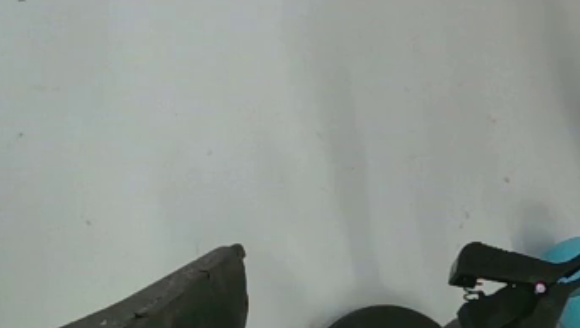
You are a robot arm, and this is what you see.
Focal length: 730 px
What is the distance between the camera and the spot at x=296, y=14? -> 57.4 cm
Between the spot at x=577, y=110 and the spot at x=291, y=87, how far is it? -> 23.8 cm
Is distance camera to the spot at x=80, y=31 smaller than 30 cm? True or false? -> false
